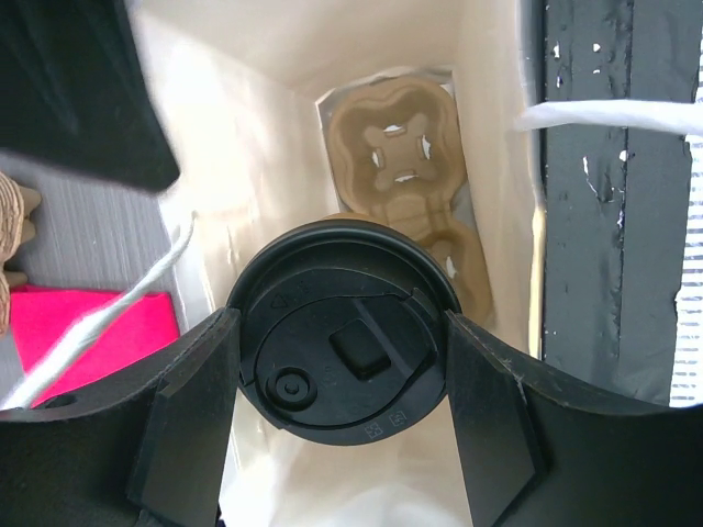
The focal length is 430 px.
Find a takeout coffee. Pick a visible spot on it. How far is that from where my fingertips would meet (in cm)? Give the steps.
Where the fingertips would meet: pixel (342, 318), depth ≈ 14.9 cm
Takeout coffee: pixel (343, 329), depth ≈ 14.2 cm
Forward = object depth − fingertip depth = 14.2 − 14.9 = -0.7 cm
Right of the fingertips ≈ 0.0 cm
Down from the fingertips ≈ 0.3 cm
Total distance = √(forward² + right² + down²) = √((-0.7)² + 0.0² + 0.3²) = 0.8 cm
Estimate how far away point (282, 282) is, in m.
0.137
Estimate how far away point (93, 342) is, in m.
0.488
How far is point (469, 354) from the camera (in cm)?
10.9
